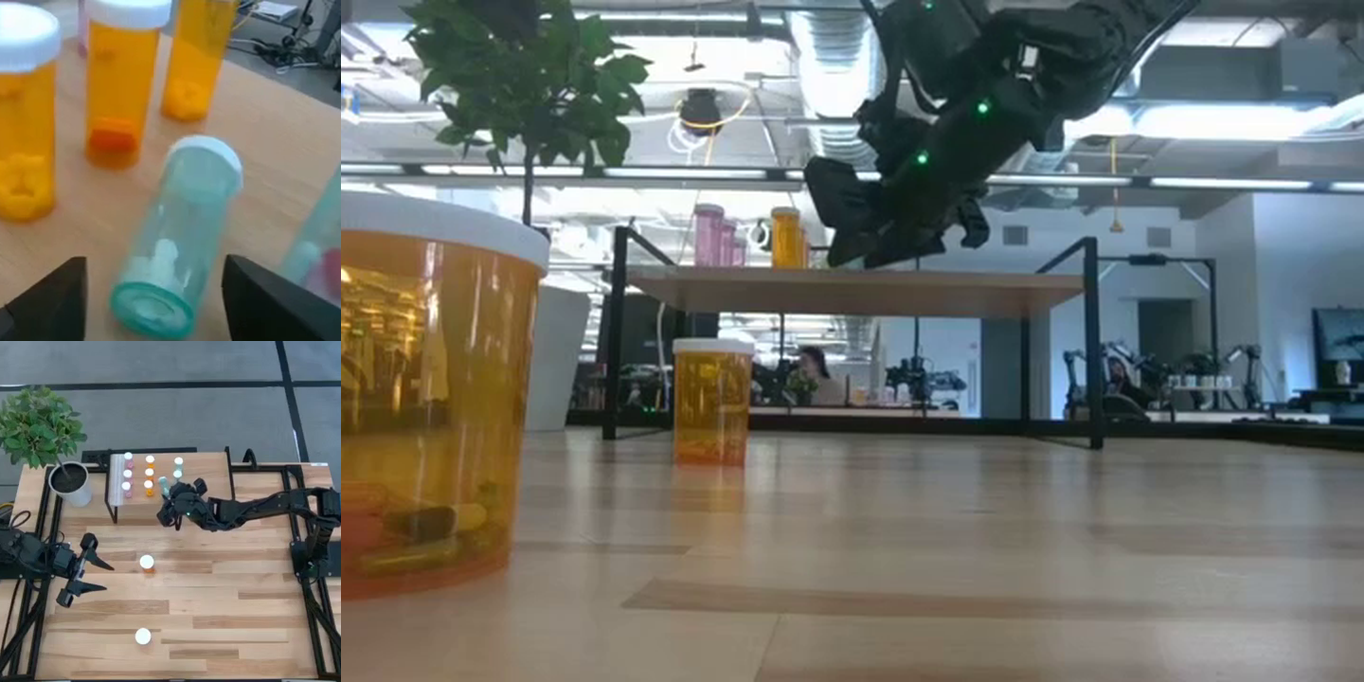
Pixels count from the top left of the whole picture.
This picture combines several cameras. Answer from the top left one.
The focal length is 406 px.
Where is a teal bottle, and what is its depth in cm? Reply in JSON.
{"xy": [174, 234], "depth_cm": 10.6}
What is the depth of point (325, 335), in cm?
6.3
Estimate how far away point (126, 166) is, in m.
0.157
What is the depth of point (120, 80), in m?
0.131
